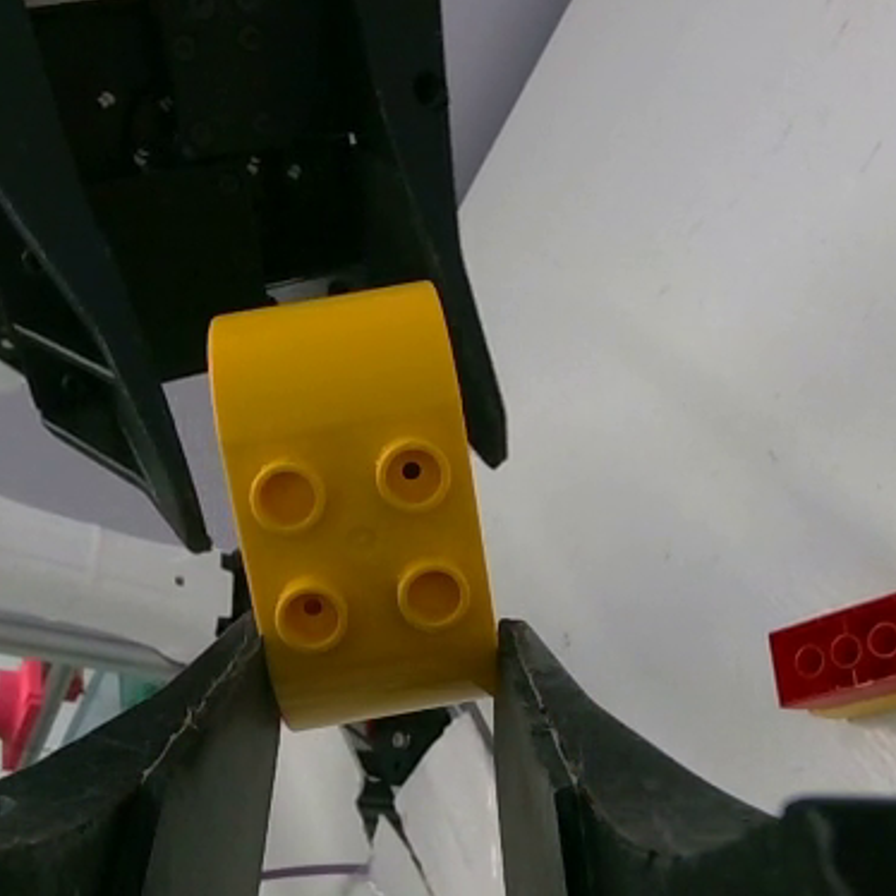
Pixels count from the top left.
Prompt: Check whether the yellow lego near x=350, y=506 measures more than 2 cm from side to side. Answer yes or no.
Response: yes

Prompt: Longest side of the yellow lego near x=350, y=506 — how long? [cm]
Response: 6.1 cm

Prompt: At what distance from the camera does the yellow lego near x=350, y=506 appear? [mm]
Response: 129 mm

